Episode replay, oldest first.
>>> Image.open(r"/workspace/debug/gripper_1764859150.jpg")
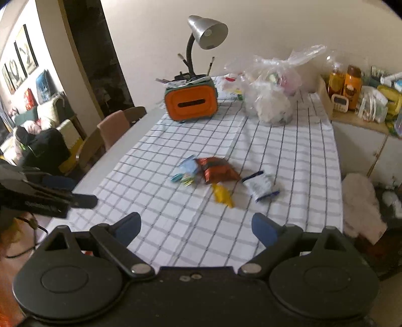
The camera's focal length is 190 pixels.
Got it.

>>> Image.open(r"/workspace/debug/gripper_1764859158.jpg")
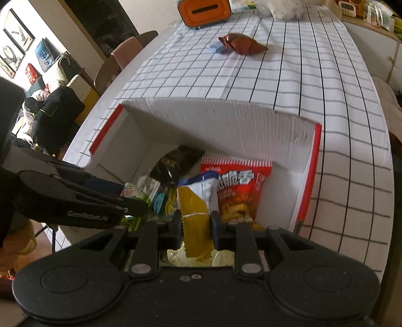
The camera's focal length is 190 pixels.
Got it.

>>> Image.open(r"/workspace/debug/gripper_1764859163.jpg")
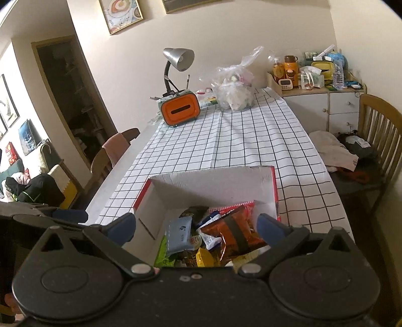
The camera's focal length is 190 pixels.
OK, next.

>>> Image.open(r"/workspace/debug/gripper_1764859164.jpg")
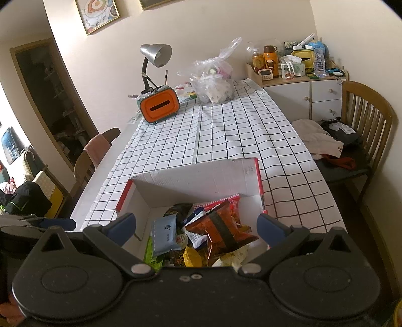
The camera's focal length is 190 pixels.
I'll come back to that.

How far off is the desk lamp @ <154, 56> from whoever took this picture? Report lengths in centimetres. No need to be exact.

About 81 cm

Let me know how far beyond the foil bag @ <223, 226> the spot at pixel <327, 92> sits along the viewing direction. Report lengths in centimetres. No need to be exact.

About 57 cm

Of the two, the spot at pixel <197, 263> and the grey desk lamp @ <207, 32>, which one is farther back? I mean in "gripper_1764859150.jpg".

The grey desk lamp @ <207, 32>

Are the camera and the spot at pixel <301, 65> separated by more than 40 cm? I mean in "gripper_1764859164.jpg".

Yep

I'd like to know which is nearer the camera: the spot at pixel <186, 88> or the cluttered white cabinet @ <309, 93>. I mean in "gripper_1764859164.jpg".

The cluttered white cabinet @ <309, 93>

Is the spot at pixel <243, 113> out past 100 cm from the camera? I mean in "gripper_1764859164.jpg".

Nope

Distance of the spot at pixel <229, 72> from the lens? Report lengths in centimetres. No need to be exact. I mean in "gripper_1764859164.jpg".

About 79 cm

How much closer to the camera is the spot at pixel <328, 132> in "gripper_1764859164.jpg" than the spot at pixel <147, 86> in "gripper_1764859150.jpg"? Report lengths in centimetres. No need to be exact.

29 cm

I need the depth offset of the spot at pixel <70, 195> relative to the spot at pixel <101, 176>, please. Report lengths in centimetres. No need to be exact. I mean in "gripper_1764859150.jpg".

About -42 cm

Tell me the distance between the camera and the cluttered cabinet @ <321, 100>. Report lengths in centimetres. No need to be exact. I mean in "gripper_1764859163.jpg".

About 82 cm

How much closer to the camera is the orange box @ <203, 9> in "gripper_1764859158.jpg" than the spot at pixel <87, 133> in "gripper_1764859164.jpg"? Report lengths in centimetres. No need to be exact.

246 cm

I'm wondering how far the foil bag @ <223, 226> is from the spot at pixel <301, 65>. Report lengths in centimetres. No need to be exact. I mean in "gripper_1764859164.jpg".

About 104 cm

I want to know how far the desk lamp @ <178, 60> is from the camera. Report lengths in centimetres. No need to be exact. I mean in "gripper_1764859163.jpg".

About 85 cm

